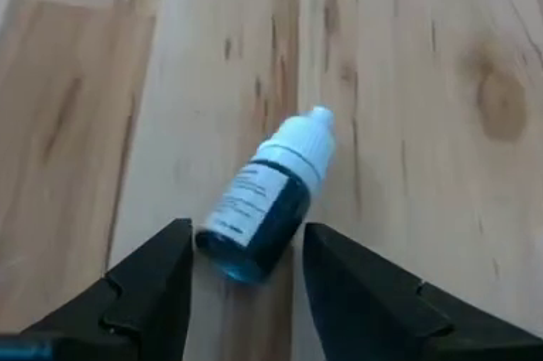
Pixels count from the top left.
Question: What's the straight-line gap from fingertip to the dark food coloring bottle at column 267, row 205?
Answer: 1.3 cm.

